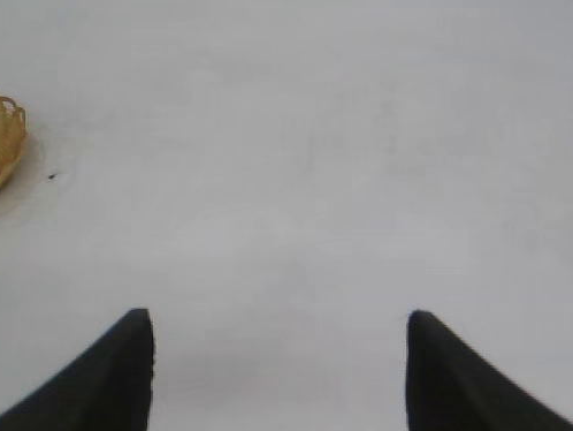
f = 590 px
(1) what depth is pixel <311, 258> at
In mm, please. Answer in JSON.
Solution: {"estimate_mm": 363}
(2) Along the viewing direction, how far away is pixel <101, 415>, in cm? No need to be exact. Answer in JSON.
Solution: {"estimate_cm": 9}
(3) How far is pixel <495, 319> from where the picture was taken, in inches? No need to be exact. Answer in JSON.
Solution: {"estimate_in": 13}
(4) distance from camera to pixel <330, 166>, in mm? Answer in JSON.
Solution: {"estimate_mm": 410}
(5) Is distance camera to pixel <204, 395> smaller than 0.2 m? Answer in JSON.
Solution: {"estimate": false}
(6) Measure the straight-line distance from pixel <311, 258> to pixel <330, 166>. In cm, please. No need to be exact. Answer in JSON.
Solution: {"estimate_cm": 8}
